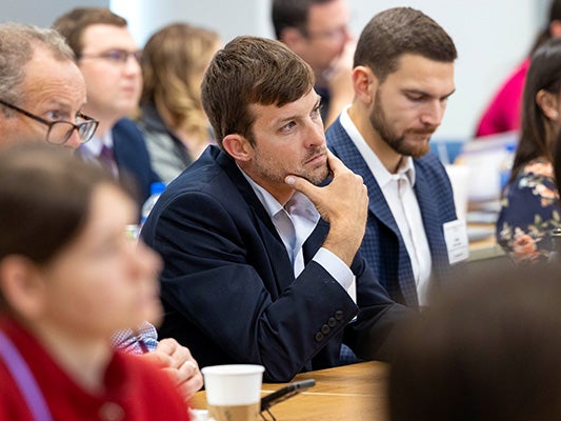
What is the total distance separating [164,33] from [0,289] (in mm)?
7732

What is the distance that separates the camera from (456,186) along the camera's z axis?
323 inches

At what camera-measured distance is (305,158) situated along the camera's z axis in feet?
15.6

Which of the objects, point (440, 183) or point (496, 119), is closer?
point (440, 183)

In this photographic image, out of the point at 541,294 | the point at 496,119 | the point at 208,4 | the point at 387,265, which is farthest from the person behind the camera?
the point at 208,4

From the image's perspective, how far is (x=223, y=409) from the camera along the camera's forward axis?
3.21 m

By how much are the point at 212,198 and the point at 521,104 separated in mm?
3159

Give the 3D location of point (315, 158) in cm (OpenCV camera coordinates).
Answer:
(8, -12, 478)

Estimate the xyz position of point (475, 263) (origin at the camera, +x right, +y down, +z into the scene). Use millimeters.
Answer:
(163, 44, 1685)

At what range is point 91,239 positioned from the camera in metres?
2.11

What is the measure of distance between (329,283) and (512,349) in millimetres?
2993

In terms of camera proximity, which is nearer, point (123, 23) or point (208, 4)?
point (123, 23)

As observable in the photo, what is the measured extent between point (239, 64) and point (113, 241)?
8.28 ft

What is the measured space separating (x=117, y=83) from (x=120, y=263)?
6592 millimetres

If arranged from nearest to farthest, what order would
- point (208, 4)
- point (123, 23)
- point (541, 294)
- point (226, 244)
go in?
point (541, 294)
point (226, 244)
point (123, 23)
point (208, 4)

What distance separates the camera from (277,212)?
185 inches

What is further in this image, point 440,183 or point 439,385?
point 440,183

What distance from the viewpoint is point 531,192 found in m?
7.04

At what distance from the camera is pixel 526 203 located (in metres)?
7.06

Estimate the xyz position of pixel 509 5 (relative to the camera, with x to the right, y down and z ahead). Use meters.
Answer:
(1.69, -1.50, 14.84)

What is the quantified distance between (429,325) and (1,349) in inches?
34.1

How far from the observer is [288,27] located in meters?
10.5

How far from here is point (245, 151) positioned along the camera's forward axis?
15.6ft
